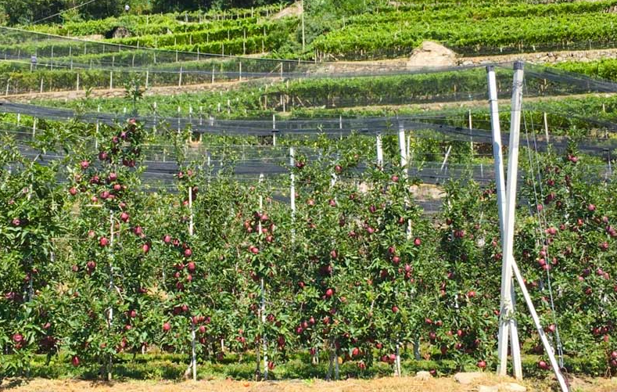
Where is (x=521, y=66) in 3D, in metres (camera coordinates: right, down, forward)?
(2.75, -1.68, 9.83)

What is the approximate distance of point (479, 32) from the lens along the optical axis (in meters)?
35.9

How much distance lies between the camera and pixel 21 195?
366 inches

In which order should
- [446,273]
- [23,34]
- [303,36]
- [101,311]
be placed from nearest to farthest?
[101,311] → [446,273] → [23,34] → [303,36]

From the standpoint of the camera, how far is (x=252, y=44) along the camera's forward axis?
41.9 metres

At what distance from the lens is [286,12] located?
162 feet

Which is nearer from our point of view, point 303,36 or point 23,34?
point 23,34

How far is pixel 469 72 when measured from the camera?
1183 centimetres

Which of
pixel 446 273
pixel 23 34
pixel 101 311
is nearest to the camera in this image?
pixel 101 311

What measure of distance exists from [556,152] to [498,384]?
14.2 ft

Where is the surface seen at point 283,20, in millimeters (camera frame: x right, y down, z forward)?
(-1476, -10320, 44524)

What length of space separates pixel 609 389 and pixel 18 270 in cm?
735

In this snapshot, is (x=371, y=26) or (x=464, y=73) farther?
(x=371, y=26)

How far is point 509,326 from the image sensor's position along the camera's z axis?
975 cm

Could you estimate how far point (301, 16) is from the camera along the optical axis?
44.2 m

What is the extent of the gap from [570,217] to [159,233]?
19.1 ft

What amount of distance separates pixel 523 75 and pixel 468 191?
6.49ft

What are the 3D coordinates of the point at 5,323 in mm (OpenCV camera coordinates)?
(-3683, 1551, 9135)

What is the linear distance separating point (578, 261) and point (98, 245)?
6495mm

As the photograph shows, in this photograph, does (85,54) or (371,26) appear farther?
(371,26)

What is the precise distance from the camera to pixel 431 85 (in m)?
13.3

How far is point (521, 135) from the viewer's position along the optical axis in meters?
12.9

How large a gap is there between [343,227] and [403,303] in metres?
1.24
